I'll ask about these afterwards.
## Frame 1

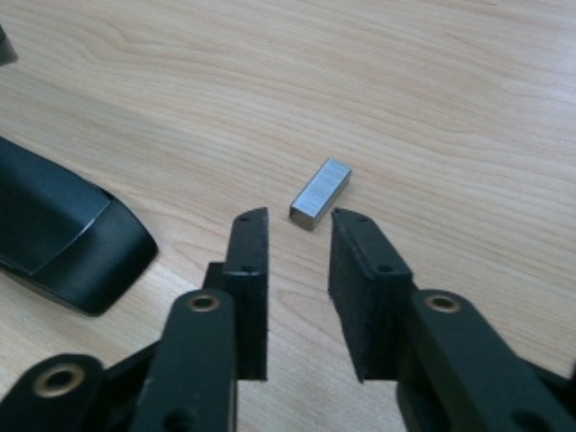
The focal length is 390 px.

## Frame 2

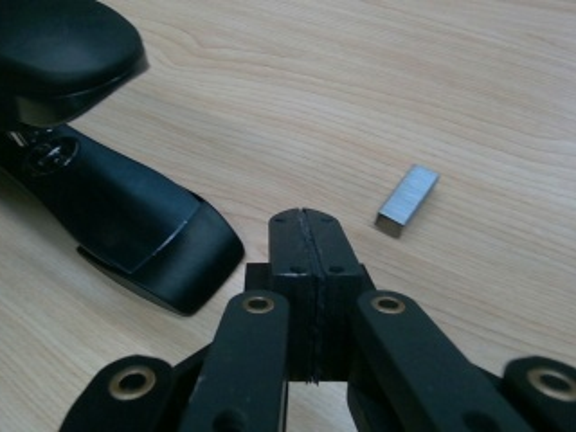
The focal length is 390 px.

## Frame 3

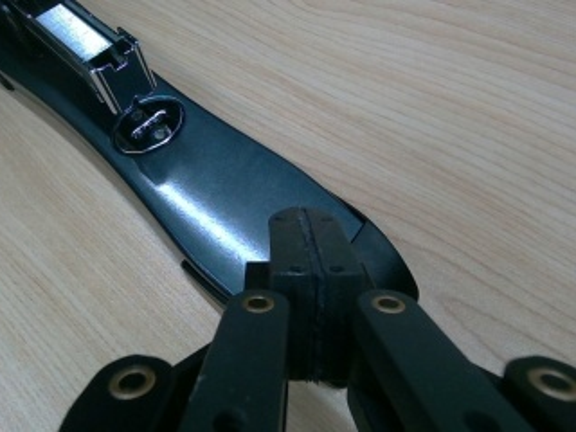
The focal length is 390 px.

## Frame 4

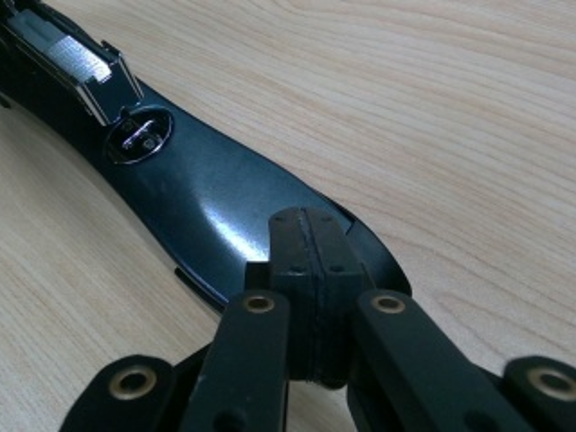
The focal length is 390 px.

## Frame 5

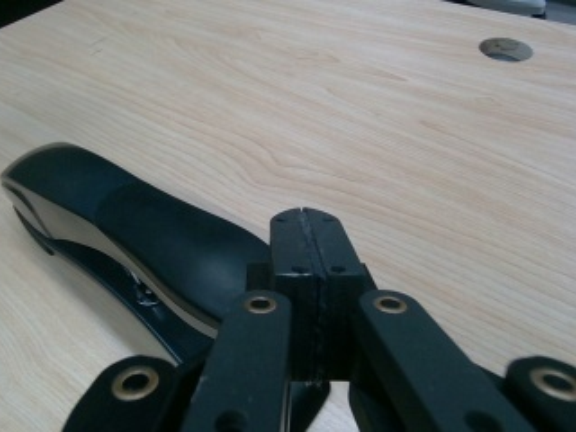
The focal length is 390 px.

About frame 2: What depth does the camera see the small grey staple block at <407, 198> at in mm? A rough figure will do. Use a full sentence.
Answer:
The image puts the small grey staple block at <407, 198> at a depth of 175 millimeters.
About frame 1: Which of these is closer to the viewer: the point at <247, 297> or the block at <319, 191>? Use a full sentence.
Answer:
Depth-wise, of the point at <247, 297> and the block at <319, 191>, the nearer is the point at <247, 297>.
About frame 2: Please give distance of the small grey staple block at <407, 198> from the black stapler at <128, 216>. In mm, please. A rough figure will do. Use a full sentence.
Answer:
Measured in 3D, the distance from the small grey staple block at <407, 198> to the black stapler at <128, 216> is 122 millimeters.
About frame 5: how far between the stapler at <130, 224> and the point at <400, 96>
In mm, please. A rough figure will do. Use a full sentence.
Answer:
The actual distance between the stapler at <130, 224> and the point at <400, 96> is close to 289 millimeters.
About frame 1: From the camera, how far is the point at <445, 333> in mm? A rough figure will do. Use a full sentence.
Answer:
The estimated depth of the point at <445, 333> from the camera is 63 millimeters.
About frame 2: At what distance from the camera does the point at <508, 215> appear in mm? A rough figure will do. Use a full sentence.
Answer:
In camera coordinates, the point at <508, 215> has a depth of 181 millimeters.
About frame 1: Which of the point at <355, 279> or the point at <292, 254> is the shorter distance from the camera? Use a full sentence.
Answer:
Looking at the point at <355, 279> and the point at <292, 254>, what sits nearer the lens is the point at <355, 279>.
